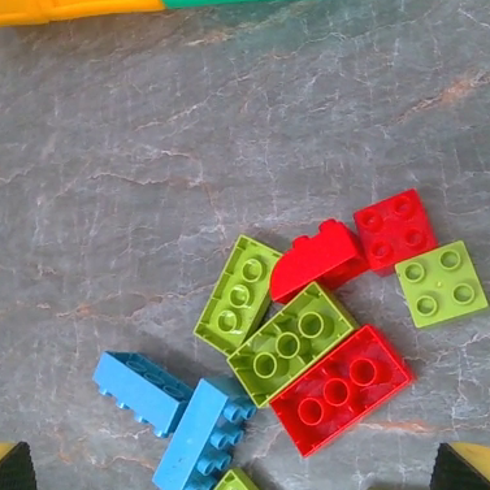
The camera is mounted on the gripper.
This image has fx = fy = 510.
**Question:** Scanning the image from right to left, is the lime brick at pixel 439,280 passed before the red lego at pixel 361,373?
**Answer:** yes

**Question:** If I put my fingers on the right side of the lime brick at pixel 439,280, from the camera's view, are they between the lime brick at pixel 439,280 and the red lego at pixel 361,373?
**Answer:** no

